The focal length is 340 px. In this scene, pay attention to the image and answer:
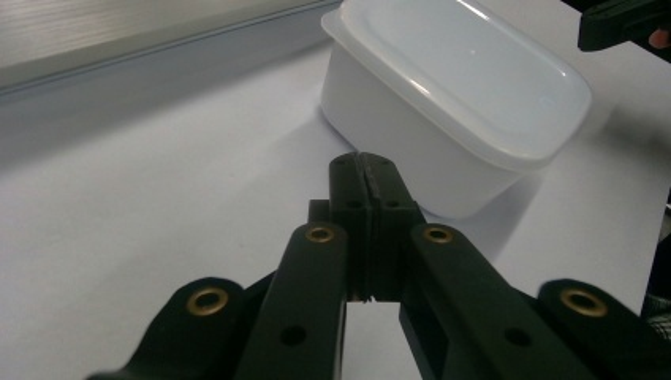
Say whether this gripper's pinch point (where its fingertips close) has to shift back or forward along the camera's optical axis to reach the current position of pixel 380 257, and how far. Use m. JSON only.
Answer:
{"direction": "back", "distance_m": 0.027}

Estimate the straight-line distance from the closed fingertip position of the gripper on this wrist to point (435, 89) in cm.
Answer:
6.5

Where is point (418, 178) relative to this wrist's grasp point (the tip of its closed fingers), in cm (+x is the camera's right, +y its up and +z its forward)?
(3.3, 0.8, 6.5)

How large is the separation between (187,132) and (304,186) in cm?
6.8

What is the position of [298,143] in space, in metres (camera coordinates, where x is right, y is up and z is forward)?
(-0.021, 0.027, 0.196)

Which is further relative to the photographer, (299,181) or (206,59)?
(206,59)

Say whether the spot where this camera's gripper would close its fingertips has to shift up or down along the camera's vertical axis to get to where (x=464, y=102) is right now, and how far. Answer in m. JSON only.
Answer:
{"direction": "up", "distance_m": 0.044}

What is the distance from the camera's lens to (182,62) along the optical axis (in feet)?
0.68

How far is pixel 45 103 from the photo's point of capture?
0.546 feet

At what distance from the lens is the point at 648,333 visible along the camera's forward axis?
53mm

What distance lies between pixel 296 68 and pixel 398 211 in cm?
17.9

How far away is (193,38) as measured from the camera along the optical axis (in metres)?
0.22

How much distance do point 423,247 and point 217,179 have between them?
0.407ft

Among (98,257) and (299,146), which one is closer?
(98,257)

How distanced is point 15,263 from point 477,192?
19.2cm

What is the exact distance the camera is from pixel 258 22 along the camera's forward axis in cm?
25.0

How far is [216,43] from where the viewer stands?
8.88 inches

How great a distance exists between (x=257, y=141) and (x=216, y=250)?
0.07 m

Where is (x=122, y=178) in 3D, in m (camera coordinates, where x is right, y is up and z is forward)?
(-0.097, 0.006, 0.156)

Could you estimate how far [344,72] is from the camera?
0.563 ft

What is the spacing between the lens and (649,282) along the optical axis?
21.1cm

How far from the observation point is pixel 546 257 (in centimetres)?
19.7

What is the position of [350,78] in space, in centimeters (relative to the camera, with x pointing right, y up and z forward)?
(0.7, 5.6, 17.1)

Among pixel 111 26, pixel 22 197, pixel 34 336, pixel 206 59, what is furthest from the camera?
pixel 206 59

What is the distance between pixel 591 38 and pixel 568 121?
124 mm

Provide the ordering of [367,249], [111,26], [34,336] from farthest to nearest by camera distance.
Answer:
[111,26] → [34,336] → [367,249]
